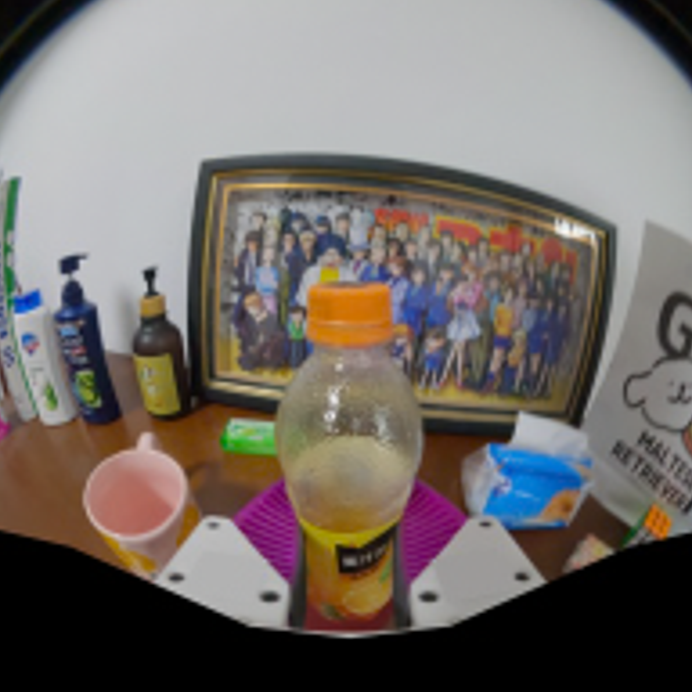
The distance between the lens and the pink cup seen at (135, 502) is 8.0 in.
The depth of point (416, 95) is 13.6 in.
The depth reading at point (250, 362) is 17.1 in.
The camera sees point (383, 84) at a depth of 13.5 in.
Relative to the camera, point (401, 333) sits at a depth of 15.8 in.
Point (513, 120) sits 13.2 in from the camera.
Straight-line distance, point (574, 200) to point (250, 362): 22.6 in.
